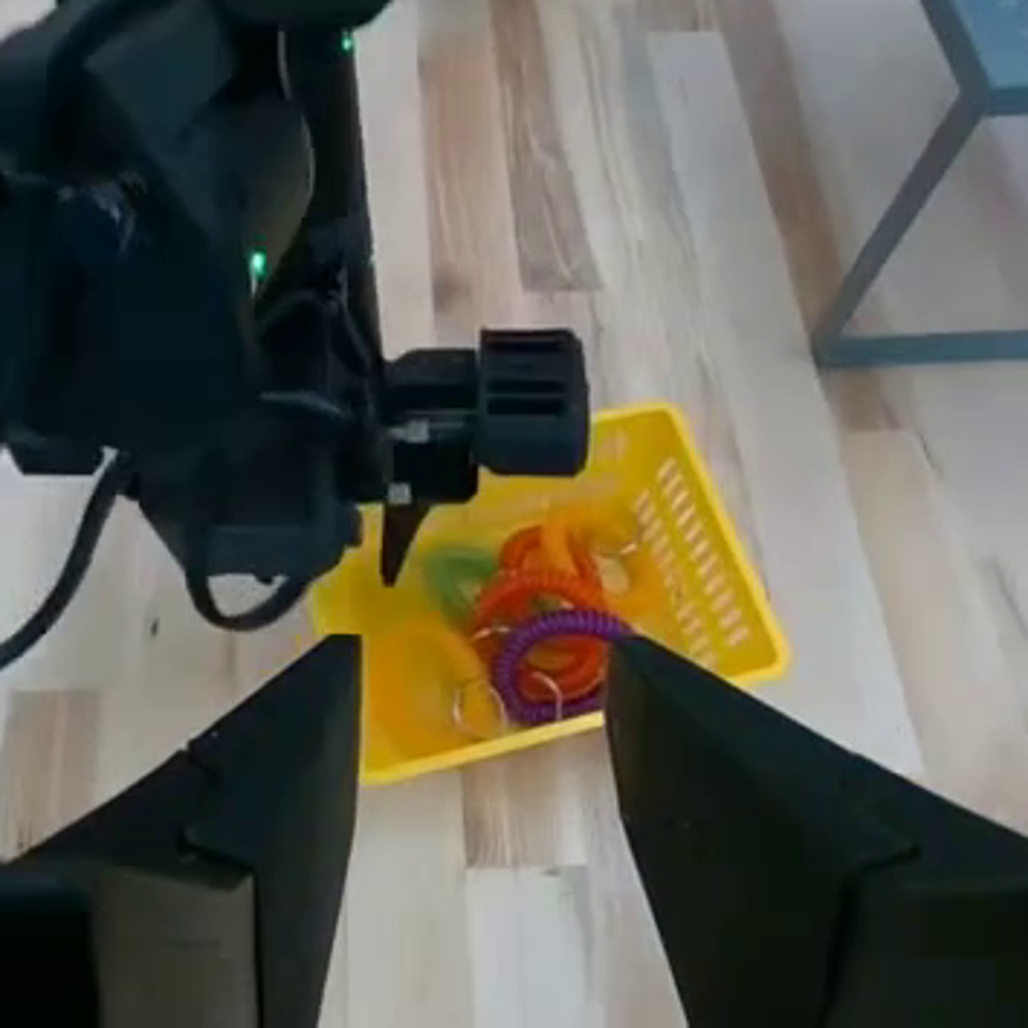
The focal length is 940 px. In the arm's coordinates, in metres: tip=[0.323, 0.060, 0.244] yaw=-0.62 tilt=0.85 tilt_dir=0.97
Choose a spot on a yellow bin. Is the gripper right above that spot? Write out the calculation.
Yellow bin: at (641, 487)
Spot straight below the gripper: (438, 904)
Offset right in the image ~ 0.085 m
Offset up in the image ~ 0.154 m
Image right, in the arm's axes = (cos(yaw), sin(yaw)) = (cos(-0.62), sin(-0.62)) = (0.814, -0.581)
Image up, in the arm's axes = (-sin(yaw), cos(yaw)) = (0.581, 0.814)
Move = offset right * image right + offset up * image up = 0.085 * (0.814, -0.581) + 0.154 * (0.581, 0.814) = (0.159, 0.076) m
Target = tip + move = (0.323, 0.060) + (0.159, 0.076) = (0.482, 0.136) m
Distance to move = sqrt(0.159**2 + 0.076**2) = 0.176 m
Lined up (within 0.02 m)? 0.176 >= 0.02, so no
